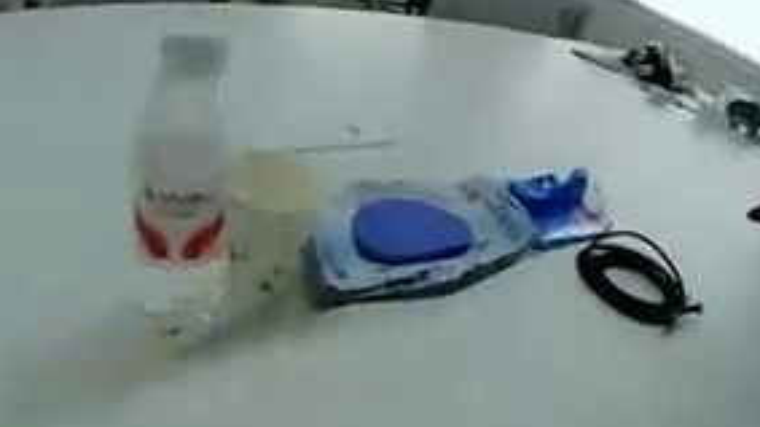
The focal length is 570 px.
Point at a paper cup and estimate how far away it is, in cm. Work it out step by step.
Pixel: (277, 186)
Edges: (265, 308), (280, 152)
Size in the image = sqrt((280 - 265)**2 + (308 - 152)**2) = 157 px
True size ~ 9.9 cm
Distance from the camera = focal length * true size / size in the image = 570 * 9.9 / 157 = 35.9 cm
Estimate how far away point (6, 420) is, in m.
0.231
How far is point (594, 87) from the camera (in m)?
1.176
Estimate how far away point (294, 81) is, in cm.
70.2
